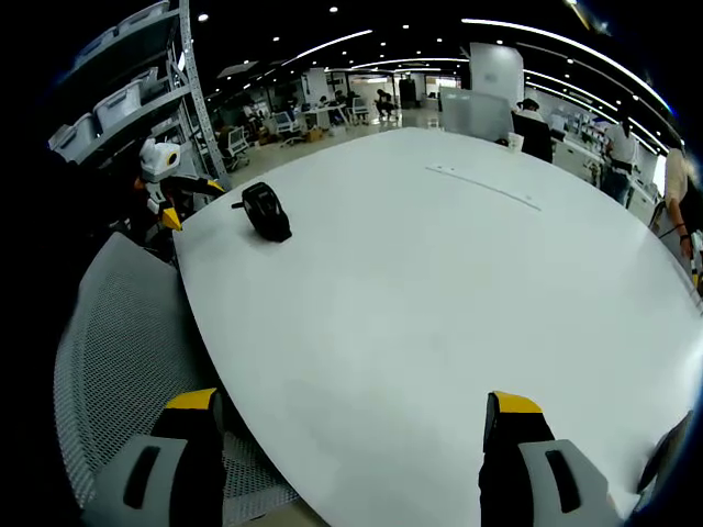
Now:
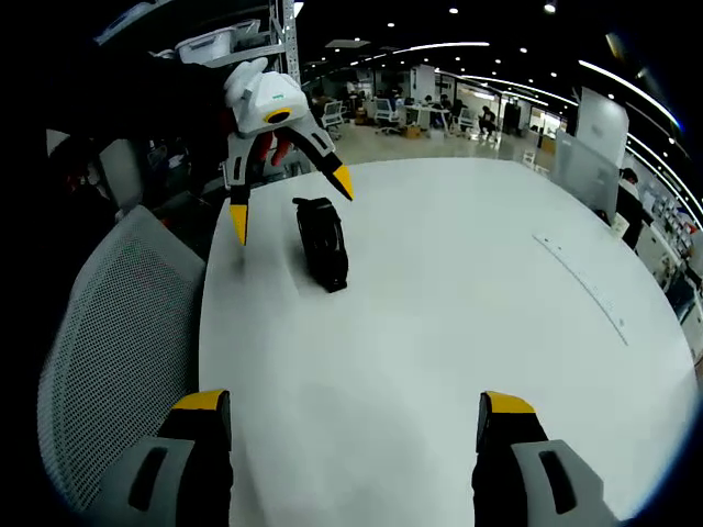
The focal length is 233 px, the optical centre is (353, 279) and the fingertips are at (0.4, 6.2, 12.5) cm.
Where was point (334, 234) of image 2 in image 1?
[273, 200]
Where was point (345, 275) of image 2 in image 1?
[288, 228]
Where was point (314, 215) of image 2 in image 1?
[256, 194]
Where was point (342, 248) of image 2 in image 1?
[281, 211]
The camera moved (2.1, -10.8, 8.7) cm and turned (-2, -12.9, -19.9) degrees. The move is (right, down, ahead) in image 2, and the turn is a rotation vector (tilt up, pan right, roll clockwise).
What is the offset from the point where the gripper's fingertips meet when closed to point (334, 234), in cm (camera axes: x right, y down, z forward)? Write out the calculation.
Same point in image 1: (273, 200)
Lens distortion: too large to triangulate
Estimated depth ≈ 25.7 cm
Right of the camera = (x − centre x) × depth ÷ focal length = (334 − 353) × 25.7 ÷ 233 = -2.1 cm
Down from the camera = (y − centre y) × depth ÷ focal length = (234 − 279) × 25.7 ÷ 233 = -5.0 cm
Offset = (right, down, depth) − fingertips = (-2.1, -5.0, 25.7) − (0.4, 6.2, 12.5) = (-2.5, -11.2, 13.2) cm
Would closing now pinch that exact spot? no
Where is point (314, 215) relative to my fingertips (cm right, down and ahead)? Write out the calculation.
Same point in image 1: (256, 194)
Lens distortion: too large to triangulate
Estimated depth ≈ 25.8 cm
Right of the camera ≈ -4.5 cm
Down from the camera ≈ -7.3 cm
Offset = (right, down, depth) − fingertips = (-4.5, -7.3, 25.8) − (0.4, 6.2, 12.5) = (-4.9, -13.5, 13.3) cm
Would closing now pinch that exact spot? no
